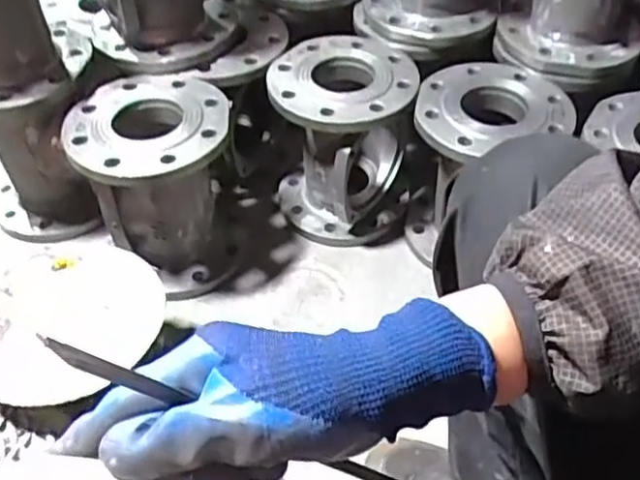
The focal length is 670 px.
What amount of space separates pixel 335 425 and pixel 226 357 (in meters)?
0.055

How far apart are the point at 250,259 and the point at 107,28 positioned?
1.161 feet

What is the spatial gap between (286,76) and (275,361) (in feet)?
2.081

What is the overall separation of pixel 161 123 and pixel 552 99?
484 millimetres

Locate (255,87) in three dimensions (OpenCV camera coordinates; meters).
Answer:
(-0.092, -0.217, 0.952)

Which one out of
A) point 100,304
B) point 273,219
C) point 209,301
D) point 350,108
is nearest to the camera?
point 100,304

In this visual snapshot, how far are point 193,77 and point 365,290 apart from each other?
0.358 m

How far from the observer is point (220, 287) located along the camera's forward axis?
912mm

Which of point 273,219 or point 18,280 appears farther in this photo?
point 273,219

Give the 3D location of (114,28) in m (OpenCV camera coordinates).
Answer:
(-0.261, -0.269, 0.864)

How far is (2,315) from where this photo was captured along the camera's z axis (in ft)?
1.908

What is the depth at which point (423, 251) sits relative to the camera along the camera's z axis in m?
0.950

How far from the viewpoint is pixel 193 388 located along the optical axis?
0.962ft

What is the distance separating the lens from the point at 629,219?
288mm

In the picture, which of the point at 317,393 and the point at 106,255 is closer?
the point at 317,393

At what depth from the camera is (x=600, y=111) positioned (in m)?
0.782

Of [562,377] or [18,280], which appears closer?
[562,377]

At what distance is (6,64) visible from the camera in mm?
793

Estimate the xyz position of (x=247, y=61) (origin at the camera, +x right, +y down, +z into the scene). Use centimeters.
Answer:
(-9.4, -23.1, 86.9)

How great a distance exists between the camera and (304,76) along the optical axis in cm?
83.8

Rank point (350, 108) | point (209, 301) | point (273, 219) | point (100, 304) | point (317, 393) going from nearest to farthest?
point (317, 393)
point (100, 304)
point (350, 108)
point (209, 301)
point (273, 219)

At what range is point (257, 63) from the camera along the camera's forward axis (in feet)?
2.847

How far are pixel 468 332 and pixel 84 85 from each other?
744 mm
